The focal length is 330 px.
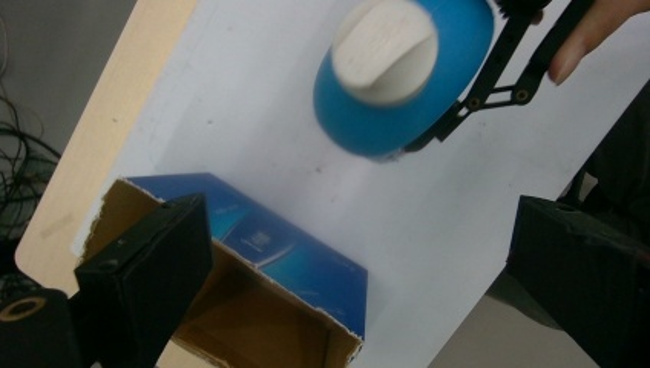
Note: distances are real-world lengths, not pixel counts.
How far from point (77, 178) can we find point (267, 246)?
0.358 meters

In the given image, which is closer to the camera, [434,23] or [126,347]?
[126,347]

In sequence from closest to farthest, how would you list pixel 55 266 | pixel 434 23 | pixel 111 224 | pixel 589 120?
pixel 434 23 < pixel 111 224 < pixel 589 120 < pixel 55 266

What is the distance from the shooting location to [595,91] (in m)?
0.376

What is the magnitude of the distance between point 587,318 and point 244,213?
332 millimetres

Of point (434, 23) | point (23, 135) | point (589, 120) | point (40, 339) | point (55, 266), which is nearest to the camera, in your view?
point (40, 339)

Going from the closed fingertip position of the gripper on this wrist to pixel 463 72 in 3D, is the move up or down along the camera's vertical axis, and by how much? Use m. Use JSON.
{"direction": "up", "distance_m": 0.050}

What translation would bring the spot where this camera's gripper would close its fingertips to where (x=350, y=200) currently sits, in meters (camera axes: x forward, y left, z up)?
(0.308, -0.022, -0.012)

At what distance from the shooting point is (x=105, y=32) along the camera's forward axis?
116.2 centimetres

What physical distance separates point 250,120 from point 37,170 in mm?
1305

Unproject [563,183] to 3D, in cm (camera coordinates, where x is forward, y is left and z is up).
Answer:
(38.9, -28.0, 0.2)

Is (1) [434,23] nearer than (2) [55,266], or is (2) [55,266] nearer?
(1) [434,23]

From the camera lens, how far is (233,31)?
0.419 m

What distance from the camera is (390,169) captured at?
41.2 centimetres

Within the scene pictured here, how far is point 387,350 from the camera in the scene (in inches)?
17.21

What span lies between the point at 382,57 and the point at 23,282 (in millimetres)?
1661

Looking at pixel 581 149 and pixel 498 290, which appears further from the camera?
pixel 498 290

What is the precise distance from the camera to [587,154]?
38.3 centimetres

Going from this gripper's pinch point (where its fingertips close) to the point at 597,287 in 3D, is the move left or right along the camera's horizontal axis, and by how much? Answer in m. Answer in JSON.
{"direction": "right", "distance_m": 0.045}

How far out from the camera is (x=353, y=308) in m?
0.305

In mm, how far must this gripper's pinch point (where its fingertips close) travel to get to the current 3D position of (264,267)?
187

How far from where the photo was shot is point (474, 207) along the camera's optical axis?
0.404 metres

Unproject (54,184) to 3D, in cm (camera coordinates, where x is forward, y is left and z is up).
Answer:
(49.5, 40.7, 0.0)

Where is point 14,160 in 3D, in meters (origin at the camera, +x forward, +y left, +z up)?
(1.260, 1.187, 0.093)

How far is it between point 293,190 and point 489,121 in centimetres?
25.2

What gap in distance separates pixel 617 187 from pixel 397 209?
401mm

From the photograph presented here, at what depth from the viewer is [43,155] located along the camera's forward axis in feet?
4.106
